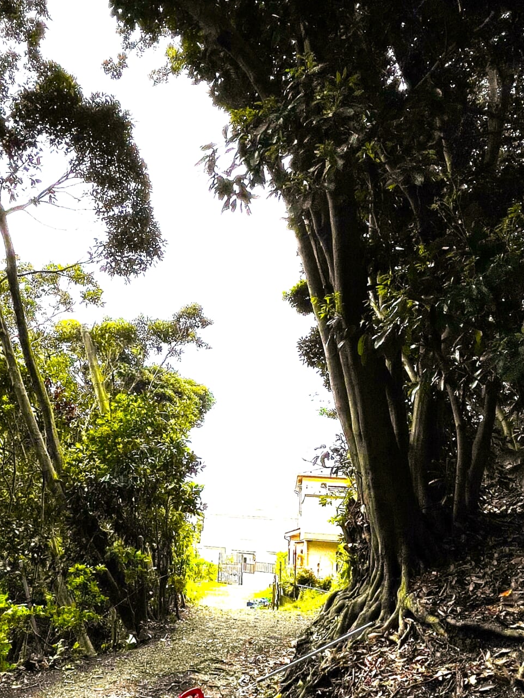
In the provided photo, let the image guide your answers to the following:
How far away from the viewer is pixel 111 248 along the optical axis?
7945mm

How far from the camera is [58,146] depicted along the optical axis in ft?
23.5

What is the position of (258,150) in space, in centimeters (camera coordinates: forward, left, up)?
(352, 8, 133)

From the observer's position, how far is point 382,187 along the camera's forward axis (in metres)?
4.02

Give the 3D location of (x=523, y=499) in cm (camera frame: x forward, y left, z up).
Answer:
(473, -217, -133)

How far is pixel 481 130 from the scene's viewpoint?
4361 millimetres

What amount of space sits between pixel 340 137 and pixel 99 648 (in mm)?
6533

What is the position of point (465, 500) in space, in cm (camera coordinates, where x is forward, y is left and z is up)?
(443, -160, -128)

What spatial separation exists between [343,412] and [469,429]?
1041 millimetres

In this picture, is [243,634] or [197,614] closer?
[243,634]

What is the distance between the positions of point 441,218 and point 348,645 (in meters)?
3.27

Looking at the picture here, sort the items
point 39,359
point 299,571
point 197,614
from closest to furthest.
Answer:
point 197,614 → point 39,359 → point 299,571

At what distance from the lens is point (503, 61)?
12.2 ft

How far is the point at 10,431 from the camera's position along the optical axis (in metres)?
6.42

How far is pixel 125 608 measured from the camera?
668cm

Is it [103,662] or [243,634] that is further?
[243,634]

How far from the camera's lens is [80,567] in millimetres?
5791

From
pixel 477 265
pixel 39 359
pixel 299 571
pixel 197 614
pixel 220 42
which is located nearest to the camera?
pixel 477 265

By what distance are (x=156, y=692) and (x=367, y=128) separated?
501 centimetres

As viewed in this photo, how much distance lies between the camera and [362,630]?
13.3 ft

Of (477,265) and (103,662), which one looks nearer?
(477,265)

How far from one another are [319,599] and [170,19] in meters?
11.3

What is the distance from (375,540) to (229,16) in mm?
4886
